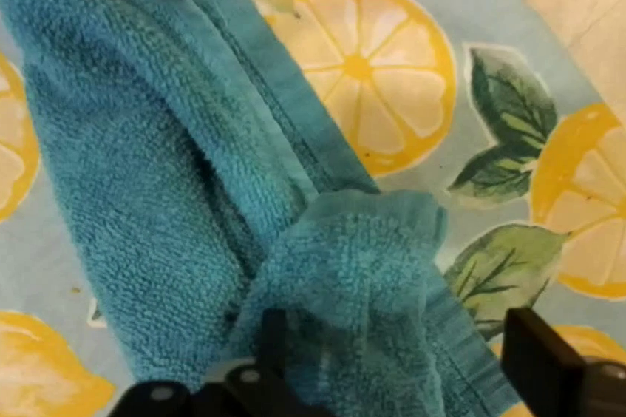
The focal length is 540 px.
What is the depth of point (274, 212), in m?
0.175
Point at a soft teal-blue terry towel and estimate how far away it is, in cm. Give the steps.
Pixel: (232, 219)
Opposite edges: (89, 278), (364, 172)
Apparent size = √((364 - 89)² + (278 - 172)²) = 295 px
Real size ≈ 10.2 cm
Distance = focal length · real size / apparent size = 540 · 10.2 / 295 = 18.7 cm
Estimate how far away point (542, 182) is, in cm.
20.8
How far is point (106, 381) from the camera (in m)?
0.201
